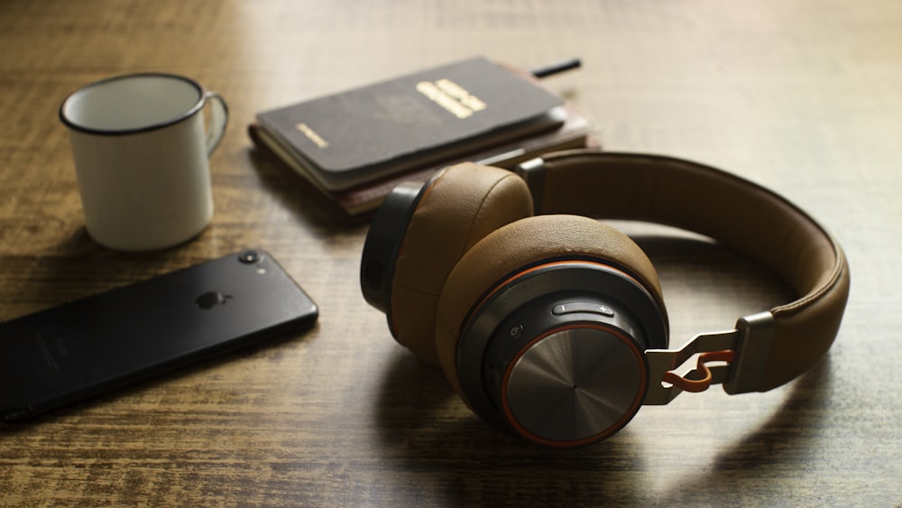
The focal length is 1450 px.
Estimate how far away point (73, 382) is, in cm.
57.8
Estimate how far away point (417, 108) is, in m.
0.755
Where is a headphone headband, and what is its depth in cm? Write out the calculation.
Pixel: (725, 226)
Edge pixels: (557, 152), (839, 323)
Size in pixels = sqrt((839 - 557)^2 + (323 - 152)^2) = 330 px
Physical size: about 14.7 cm
Depth = focal length * physical size / size in pixels = 1450 * 14.7 / 330 = 64.6 cm
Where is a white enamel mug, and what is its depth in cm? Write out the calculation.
Pixel: (144, 158)
Edge pixels: (142, 75), (146, 250)
Size in pixels = sqrt((146 - 142)^2 + (250 - 75)^2) = 175 px
Physical size: about 8.0 cm
Depth = focal length * physical size / size in pixels = 1450 * 8.0 / 175 = 66.3 cm
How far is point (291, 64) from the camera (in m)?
0.877
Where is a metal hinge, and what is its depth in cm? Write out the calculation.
Pixel: (713, 361)
Edge pixels: (648, 385), (772, 337)
Size in pixels = sqrt((772 - 648)^2 + (385 - 337)^2) = 133 px
Physical size: about 5.0 cm
Depth = focal length * physical size / size in pixels = 1450 * 5.0 / 133 = 54.5 cm
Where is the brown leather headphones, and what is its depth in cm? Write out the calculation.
Pixel: (588, 287)
Edge pixels: (361, 280), (844, 294)
Size in pixels = sqrt((844 - 361)^2 + (294 - 280)^2) = 483 px
Physical size: about 18.2 cm
Depth = focal length * physical size / size in pixels = 1450 * 18.2 / 483 = 54.6 cm
